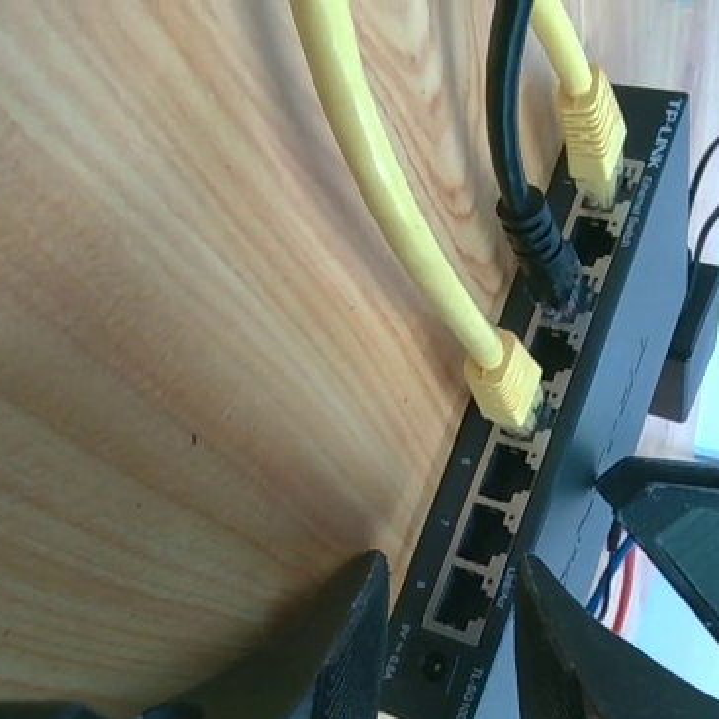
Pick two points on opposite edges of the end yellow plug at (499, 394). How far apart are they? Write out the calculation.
Actual span: about 1.5 cm
Opposite edges: (481, 413), (534, 360)
Span in pixels = sqrt((534 - 481)^2 + (413 - 360)^2) = 75 px
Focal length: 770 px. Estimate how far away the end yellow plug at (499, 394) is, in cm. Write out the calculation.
Distance = focal length * actual span / span in pixels = 770 * 1.5 / 75 = 15.4 cm
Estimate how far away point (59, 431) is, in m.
0.074
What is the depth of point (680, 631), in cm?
91.1
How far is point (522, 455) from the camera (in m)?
0.169
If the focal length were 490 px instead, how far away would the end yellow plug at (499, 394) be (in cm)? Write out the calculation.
Distance = focal length * actual span / span in pixels = 490 * 1.5 / 75 = 9.8 cm
